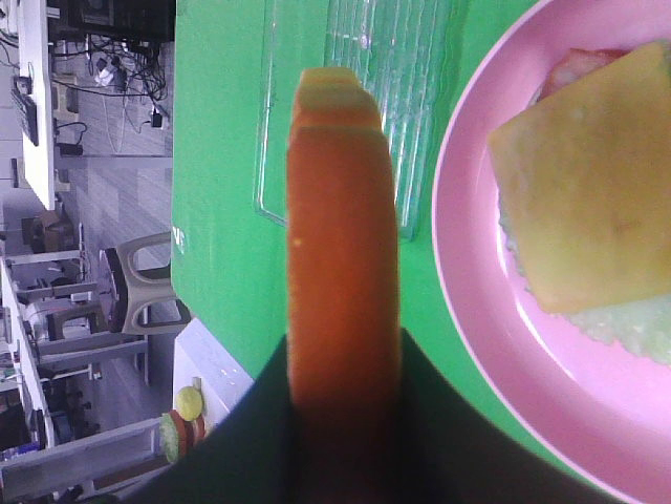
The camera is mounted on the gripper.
Operator: the depth at the spot at (63, 235)? Measure in inches.
Robot: 151.2 in
Operator: Tell which is farther away: the spot at (67, 335) or the spot at (451, 423).
Robot: the spot at (67, 335)
Operator: For this image, determine the depth of the spot at (366, 249). Measure in inches.
Robot: 3.0 in
Operator: The spot at (372, 197) is how far from the camera? Measure in inches.
Robot: 3.0 in
Operator: Find which of the spot at (209, 19) and the spot at (326, 338) lies farther from the camera.
Robot: the spot at (209, 19)
